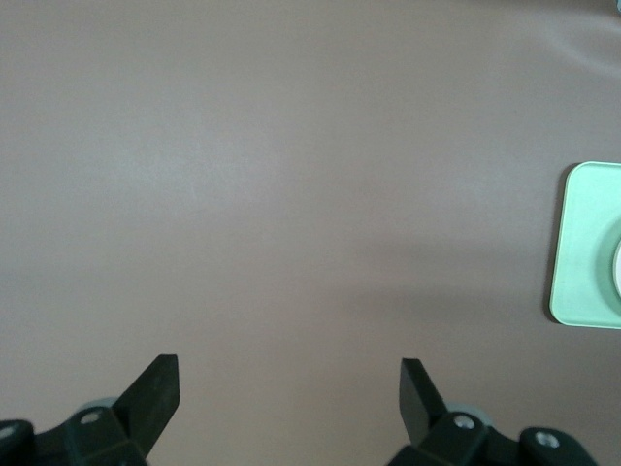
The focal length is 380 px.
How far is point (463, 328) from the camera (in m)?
0.616
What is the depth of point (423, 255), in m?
0.608
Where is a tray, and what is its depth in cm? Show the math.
Position in the image: (586, 243)
Opposite edges: (584, 162), (584, 326)
Span in the image = 326 - 162 = 164 px
Physical span: about 26.6 cm
Distance = focal length * physical span / span in the image = 380 * 26.6 / 164 = 61.6 cm
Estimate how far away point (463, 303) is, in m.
0.614
